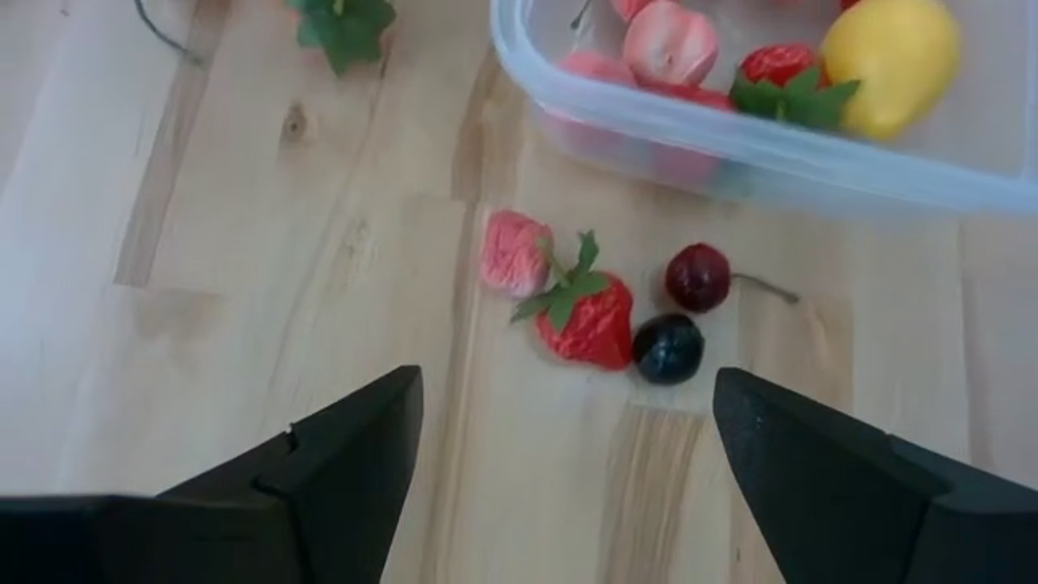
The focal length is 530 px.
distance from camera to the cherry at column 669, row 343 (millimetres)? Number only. 168
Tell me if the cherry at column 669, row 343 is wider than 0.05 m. Nope.
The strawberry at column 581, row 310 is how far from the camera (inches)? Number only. 6.4
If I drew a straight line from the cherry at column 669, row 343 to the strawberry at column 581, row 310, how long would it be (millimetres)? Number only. 31
